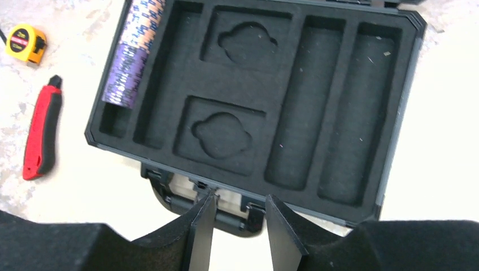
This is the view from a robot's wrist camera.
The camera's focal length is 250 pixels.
From the end effector fingertips to the red-handled knife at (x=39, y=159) it is 360 mm.
The lateral shift required before the jaws line up with the yellow tape measure is 335 mm to the left.
Seen from the wrist camera, the black case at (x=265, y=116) is offset from the fingertips by 26 mm to the right.
The fingertips would come level with the yellow tape measure after a forward move of 297 mm.
